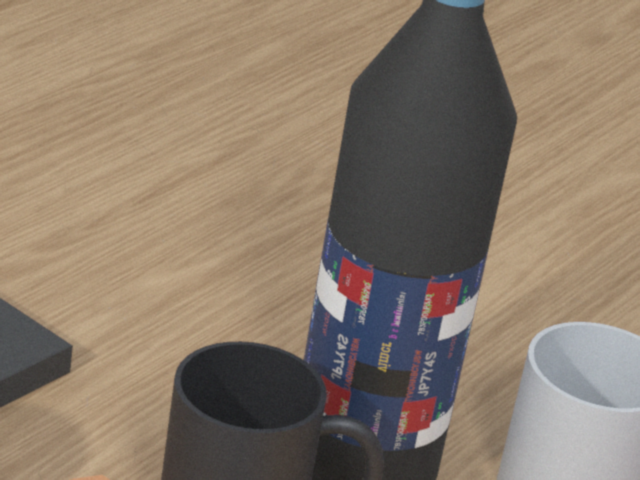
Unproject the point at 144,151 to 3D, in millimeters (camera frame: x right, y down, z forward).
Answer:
(-125, -63, 1400)

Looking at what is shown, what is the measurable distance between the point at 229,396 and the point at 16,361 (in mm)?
149

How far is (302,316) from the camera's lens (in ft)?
4.10

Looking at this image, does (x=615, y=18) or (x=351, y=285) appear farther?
(x=615, y=18)

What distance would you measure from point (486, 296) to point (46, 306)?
293mm

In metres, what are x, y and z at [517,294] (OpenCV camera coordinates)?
(0.132, 0.036, 1.309)

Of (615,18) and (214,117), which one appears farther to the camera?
(615,18)

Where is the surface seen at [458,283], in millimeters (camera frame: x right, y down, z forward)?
(73, 23, 1029)

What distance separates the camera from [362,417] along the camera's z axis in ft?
3.50

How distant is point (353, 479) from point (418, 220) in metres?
0.17

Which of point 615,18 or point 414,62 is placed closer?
point 414,62

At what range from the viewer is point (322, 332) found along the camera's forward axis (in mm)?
1062

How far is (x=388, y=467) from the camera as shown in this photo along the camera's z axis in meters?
1.08

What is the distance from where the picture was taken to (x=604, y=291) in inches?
52.30

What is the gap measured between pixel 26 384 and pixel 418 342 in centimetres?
24.2

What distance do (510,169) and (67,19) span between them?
0.38 m

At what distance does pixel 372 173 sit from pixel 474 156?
5.3cm

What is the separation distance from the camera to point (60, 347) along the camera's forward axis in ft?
3.76

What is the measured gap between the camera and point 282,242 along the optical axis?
1.32m

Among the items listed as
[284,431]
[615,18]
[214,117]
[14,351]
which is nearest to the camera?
[284,431]

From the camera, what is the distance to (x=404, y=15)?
1663mm

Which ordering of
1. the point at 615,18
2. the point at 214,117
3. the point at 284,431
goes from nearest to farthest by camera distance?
the point at 284,431, the point at 214,117, the point at 615,18

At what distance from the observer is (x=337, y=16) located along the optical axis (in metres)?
1.64
